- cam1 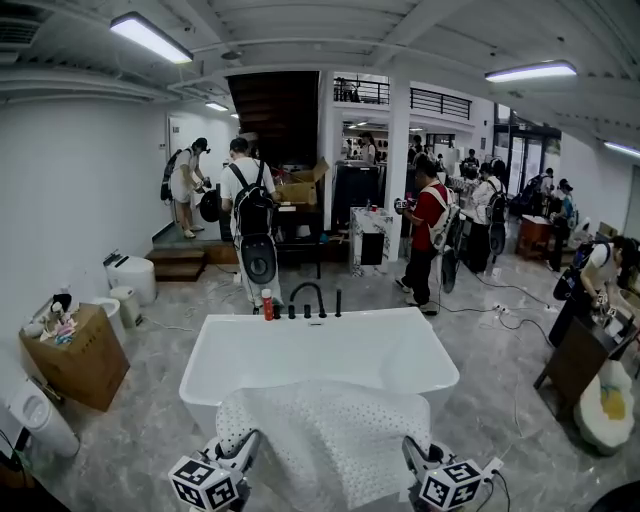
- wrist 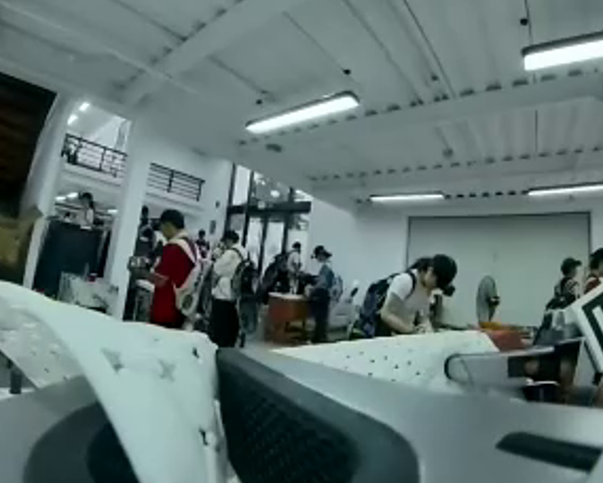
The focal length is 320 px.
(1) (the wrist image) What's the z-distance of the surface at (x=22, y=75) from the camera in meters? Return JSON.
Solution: {"estimate_m": 1.99}
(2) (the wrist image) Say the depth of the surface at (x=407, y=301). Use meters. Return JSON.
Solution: {"estimate_m": 2.41}
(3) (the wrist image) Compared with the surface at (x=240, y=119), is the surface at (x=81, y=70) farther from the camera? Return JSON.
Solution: {"estimate": false}
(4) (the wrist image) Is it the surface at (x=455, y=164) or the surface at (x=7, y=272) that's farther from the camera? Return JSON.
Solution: {"estimate": "surface at (x=455, y=164)"}
